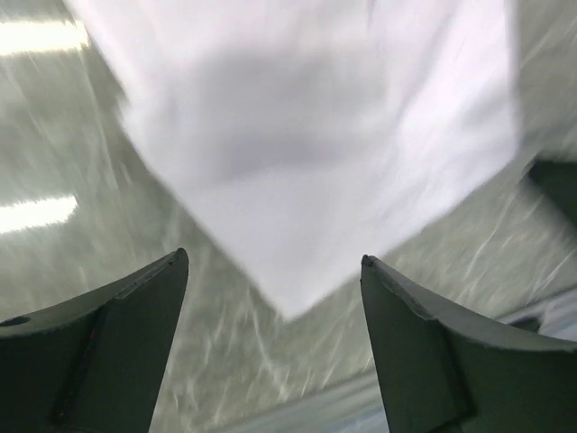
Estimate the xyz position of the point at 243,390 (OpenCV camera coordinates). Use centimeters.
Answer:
(-4.1, 16.1, 32.9)

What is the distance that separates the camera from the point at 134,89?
20.3cm

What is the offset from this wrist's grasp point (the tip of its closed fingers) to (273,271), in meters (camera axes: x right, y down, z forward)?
(-0.005, 0.025, 0.143)

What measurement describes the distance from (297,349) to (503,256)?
266 mm

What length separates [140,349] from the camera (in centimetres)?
10.3

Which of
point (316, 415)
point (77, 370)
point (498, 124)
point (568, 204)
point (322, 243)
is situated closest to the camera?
point (77, 370)

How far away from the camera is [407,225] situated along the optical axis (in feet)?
1.09

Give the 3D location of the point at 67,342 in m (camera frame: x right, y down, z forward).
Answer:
(-0.044, 0.025, 0.069)

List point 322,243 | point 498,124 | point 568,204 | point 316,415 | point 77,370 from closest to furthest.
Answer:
point 77,370, point 568,204, point 322,243, point 498,124, point 316,415

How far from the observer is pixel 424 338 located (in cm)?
8.1

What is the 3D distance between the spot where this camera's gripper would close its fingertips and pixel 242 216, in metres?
0.12

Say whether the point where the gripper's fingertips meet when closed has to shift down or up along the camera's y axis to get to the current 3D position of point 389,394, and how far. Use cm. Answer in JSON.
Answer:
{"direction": "down", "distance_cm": 3.6}

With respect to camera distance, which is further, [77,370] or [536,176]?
[536,176]

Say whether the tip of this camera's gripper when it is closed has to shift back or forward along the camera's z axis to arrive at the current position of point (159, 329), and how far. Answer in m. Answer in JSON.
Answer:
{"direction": "back", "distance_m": 0.032}

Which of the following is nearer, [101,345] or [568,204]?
[101,345]

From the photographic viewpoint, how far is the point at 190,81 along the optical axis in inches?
8.09

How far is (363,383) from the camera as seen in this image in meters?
0.39

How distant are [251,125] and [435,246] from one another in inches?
9.15

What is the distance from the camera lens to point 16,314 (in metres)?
0.23

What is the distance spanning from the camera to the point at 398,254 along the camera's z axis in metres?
0.34

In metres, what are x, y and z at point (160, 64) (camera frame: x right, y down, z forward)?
(-0.071, -0.087, 0.198)

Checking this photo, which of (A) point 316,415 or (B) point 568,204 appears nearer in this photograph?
(B) point 568,204

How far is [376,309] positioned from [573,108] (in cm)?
38.6

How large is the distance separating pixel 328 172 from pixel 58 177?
0.18 m

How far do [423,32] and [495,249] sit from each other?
0.866ft

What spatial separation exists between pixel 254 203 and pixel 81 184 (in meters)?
0.11

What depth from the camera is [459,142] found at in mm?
318
